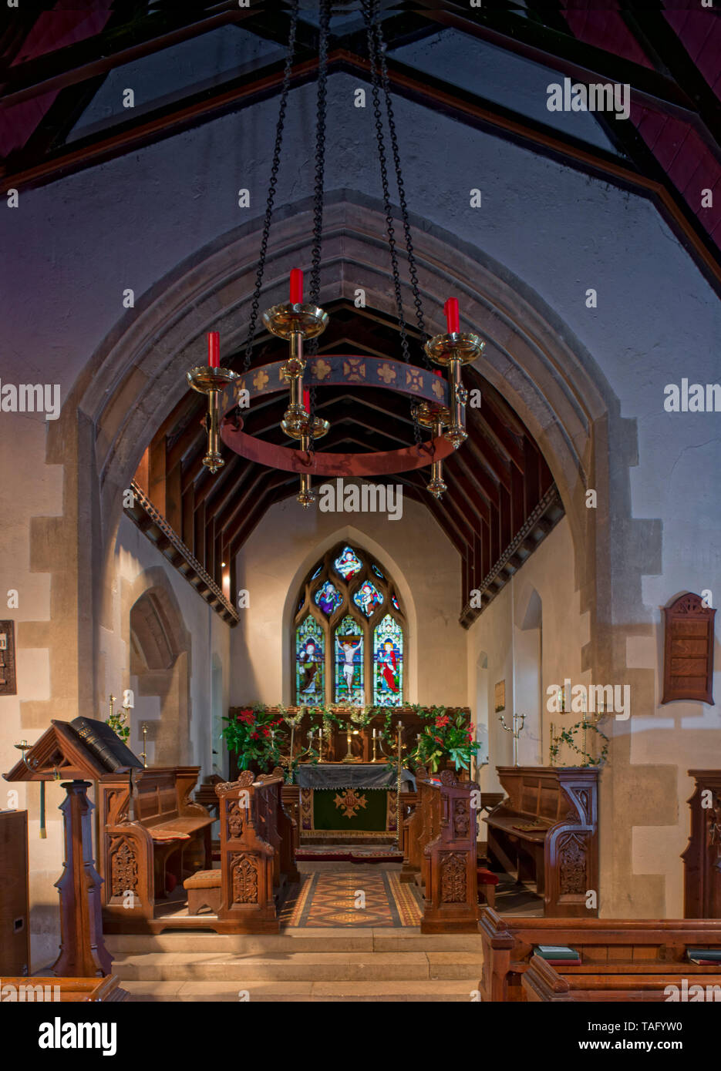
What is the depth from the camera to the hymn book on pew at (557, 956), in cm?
333.6
